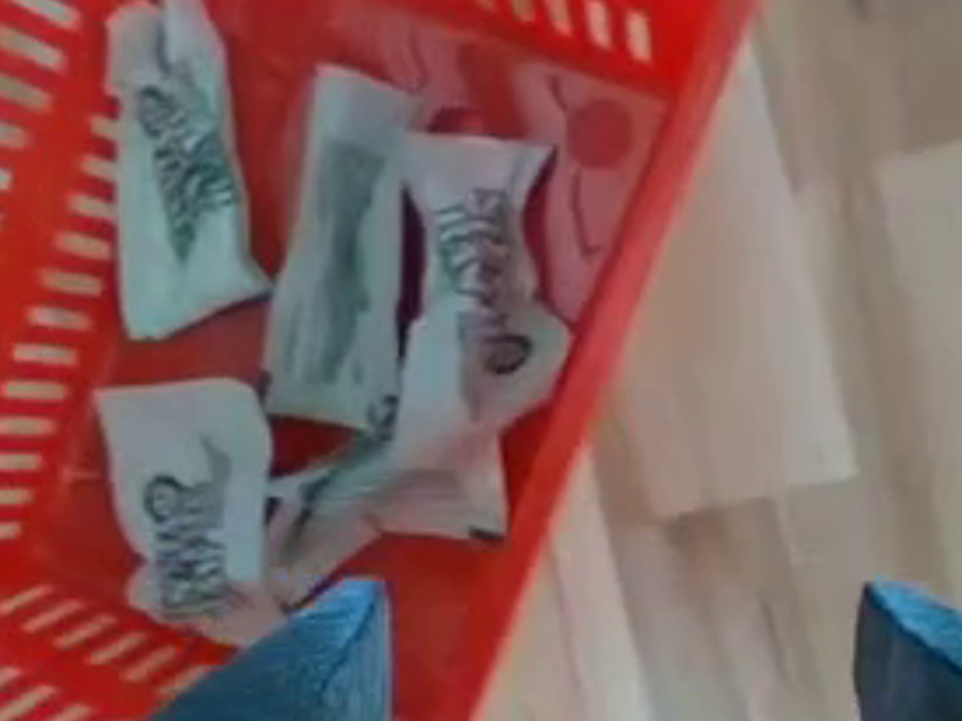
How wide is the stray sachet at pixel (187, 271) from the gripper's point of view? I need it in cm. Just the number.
2.2
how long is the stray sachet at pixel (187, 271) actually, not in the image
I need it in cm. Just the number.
5.5
